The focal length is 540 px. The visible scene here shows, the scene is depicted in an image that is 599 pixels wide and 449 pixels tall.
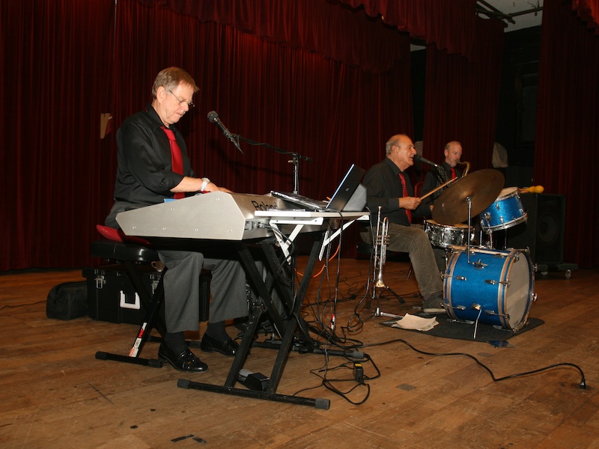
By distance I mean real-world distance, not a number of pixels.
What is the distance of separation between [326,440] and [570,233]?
6640 mm

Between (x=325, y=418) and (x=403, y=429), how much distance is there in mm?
267

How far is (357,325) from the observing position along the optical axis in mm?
3374

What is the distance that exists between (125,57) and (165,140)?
3.34 metres

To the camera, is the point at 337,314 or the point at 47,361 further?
the point at 337,314

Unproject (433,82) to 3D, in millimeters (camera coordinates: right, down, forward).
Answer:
(2010, -2121, 8051)

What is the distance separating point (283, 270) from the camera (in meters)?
2.36

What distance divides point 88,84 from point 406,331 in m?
3.94

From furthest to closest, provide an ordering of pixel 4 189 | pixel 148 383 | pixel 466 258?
pixel 4 189 → pixel 466 258 → pixel 148 383

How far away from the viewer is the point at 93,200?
5.39 m

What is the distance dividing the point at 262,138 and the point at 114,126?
1984 millimetres

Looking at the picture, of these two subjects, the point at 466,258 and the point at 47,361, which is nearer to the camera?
the point at 47,361

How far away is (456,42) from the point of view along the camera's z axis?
6.19m

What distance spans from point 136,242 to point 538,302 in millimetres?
3355

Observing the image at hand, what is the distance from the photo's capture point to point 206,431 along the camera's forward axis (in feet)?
5.75

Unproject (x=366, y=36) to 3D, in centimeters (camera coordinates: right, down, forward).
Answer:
(89, -251, 718)

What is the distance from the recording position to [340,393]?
6.92 feet

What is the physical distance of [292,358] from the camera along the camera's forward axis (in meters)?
2.60

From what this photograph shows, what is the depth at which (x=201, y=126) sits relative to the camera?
6.12 m

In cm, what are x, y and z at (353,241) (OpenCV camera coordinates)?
(78, 24, 779)

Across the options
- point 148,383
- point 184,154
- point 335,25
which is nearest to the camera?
point 148,383

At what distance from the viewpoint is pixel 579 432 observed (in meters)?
1.83

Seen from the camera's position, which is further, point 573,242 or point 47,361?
point 573,242
